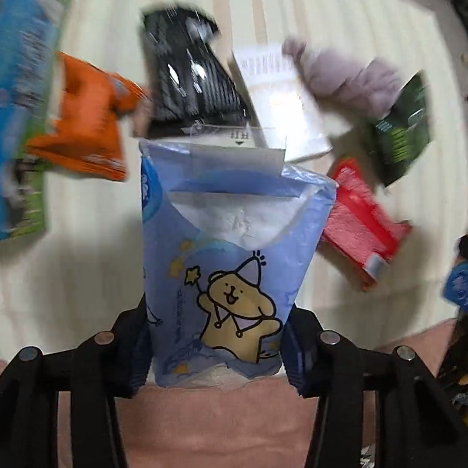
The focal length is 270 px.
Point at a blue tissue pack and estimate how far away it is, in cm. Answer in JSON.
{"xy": [230, 265], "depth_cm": 7.7}
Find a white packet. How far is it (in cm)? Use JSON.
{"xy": [283, 99], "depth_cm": 23.3}
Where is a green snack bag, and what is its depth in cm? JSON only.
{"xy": [402, 129], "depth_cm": 19.7}
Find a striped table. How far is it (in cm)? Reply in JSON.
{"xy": [366, 25], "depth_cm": 23.3}
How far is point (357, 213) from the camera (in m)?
0.22
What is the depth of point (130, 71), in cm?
22.1
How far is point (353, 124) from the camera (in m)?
0.24
